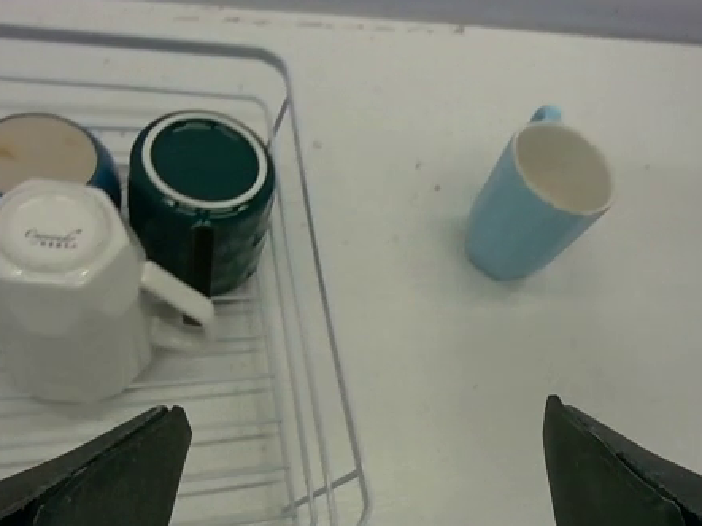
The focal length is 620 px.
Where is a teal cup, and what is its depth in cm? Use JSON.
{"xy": [547, 212], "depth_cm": 41.4}
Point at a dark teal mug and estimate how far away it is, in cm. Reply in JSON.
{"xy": [200, 169], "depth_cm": 34.7}
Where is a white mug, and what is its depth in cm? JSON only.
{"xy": [73, 302], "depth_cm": 27.4}
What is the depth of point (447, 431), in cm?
43.7
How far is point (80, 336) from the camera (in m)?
0.293
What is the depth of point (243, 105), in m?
0.511
